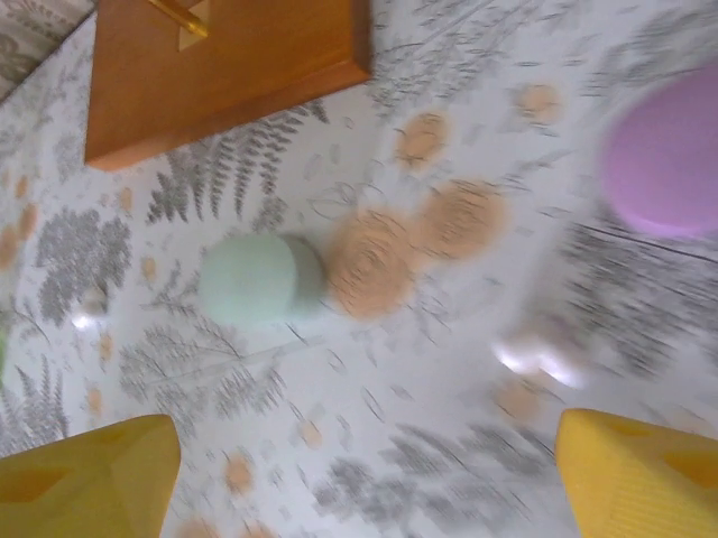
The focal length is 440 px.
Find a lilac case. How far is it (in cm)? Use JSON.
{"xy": [665, 166], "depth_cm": 11.4}
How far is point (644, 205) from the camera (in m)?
0.12
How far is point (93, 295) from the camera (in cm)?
29.0
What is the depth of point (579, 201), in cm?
14.6
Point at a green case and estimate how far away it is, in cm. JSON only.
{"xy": [259, 280], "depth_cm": 18.3}
